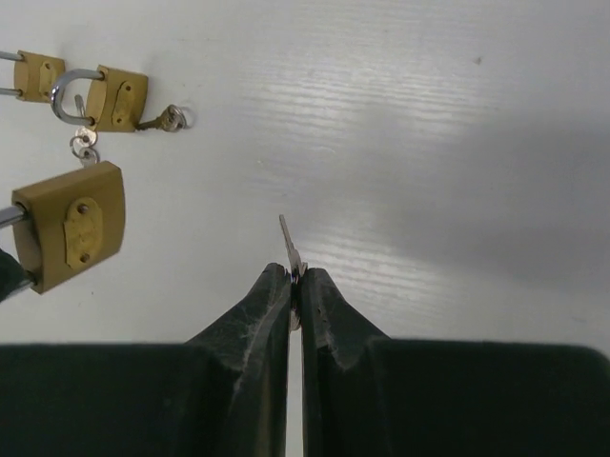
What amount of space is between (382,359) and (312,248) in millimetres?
191

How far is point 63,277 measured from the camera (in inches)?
5.08

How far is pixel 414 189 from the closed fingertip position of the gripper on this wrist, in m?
0.088

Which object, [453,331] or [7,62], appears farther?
[7,62]

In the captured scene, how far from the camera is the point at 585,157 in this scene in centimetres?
17.6

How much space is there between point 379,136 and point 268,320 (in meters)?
0.139

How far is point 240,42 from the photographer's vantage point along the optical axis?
222mm

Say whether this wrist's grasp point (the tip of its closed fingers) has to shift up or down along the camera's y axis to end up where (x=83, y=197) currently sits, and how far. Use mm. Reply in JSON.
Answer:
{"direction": "up", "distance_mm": 27}

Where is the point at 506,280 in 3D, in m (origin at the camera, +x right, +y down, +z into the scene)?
(0.097, 0.025, 0.197)

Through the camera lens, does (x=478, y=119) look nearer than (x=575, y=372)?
No

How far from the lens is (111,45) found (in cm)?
25.2

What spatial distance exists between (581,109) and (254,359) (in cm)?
18.0

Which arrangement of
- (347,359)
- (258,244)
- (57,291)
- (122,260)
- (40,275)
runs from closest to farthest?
(347,359) → (40,275) → (258,244) → (122,260) → (57,291)

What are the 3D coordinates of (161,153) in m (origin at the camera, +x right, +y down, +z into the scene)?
(-0.089, -0.047, 0.254)

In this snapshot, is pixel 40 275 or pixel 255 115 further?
pixel 255 115

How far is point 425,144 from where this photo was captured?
0.198 meters

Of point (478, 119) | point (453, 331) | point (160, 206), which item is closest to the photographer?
point (478, 119)

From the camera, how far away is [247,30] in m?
0.219

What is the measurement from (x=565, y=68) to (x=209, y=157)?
0.601 feet

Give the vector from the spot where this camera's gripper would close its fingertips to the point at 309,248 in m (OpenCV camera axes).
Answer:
(0.005, -0.006, 0.082)

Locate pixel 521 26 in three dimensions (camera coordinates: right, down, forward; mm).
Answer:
(93, -87, 175)

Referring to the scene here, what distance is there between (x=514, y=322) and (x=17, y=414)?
0.213 meters

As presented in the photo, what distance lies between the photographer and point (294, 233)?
0.233 meters

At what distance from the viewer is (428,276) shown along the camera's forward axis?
21.0 cm

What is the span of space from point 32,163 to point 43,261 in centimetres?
22.2

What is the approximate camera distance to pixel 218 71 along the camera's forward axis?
9.04 inches

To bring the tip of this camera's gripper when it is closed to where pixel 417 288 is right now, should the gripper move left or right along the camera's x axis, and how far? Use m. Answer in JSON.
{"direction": "right", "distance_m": 0.062}
